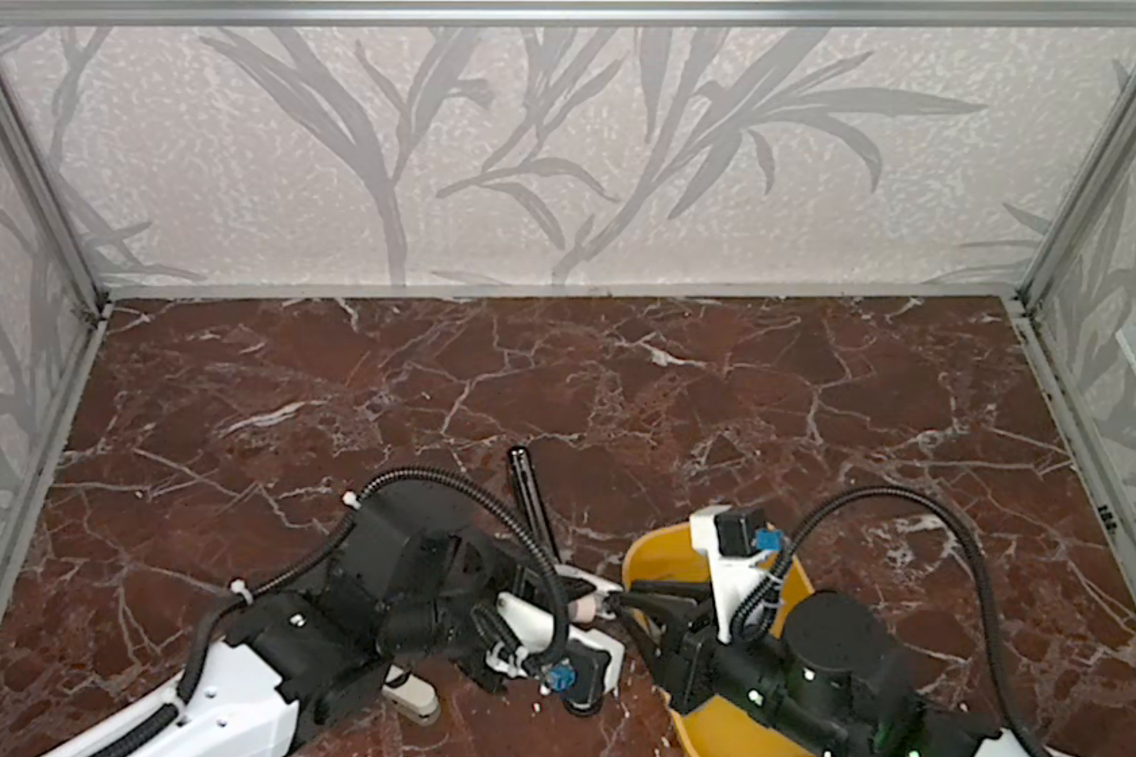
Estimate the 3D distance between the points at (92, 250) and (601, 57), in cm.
65.7
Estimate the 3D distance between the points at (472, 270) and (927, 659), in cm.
67.9
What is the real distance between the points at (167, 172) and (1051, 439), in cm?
104.3
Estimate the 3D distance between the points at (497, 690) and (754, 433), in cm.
52.4
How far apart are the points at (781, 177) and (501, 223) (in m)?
0.335
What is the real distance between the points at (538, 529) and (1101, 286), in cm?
73.7
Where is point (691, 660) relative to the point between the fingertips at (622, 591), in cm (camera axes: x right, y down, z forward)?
3.7, 2.6, -10.2
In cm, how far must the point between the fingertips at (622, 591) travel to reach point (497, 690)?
14.7
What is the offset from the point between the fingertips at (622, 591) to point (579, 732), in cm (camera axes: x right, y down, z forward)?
-2.8, 14.9, 10.6
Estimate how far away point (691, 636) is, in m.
0.690
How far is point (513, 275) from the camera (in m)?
1.263
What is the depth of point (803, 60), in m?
1.047
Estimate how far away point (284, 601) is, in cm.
60.5
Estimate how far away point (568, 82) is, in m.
1.064
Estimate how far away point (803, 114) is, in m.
1.094
